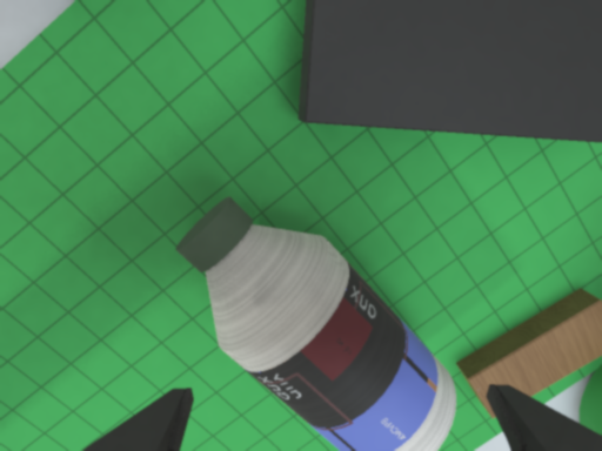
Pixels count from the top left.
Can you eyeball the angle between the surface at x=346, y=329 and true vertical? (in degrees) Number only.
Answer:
57
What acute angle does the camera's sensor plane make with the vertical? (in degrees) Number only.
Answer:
72
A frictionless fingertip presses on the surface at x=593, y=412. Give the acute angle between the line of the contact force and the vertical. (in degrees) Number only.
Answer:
90
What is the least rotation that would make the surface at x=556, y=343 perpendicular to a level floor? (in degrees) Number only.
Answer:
90
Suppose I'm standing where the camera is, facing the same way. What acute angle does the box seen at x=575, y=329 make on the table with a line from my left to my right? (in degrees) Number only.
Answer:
33
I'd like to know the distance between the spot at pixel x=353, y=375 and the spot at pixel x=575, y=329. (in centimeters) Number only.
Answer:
14
